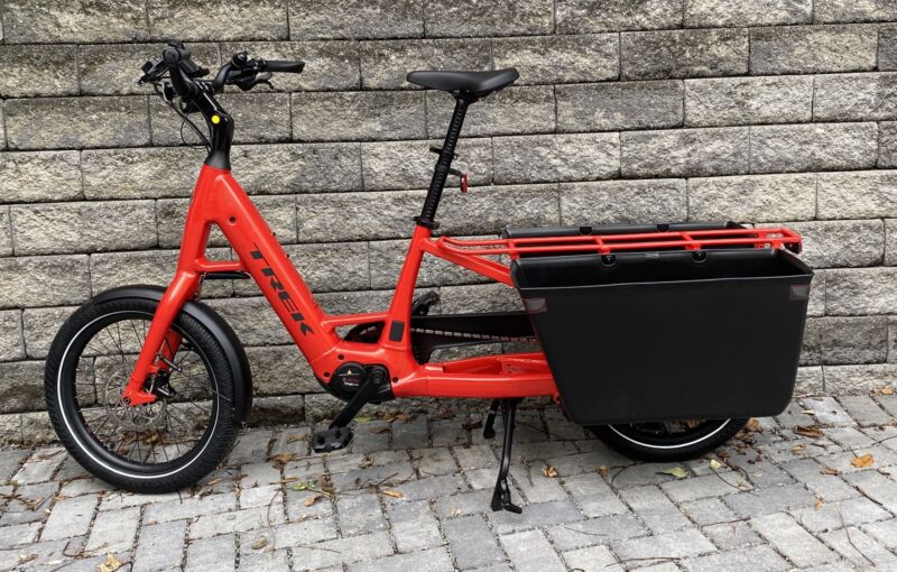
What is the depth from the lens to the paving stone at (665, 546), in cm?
326.0
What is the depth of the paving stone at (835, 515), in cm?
343.4
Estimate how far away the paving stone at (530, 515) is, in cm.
350.4
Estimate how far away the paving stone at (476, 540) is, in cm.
332.9
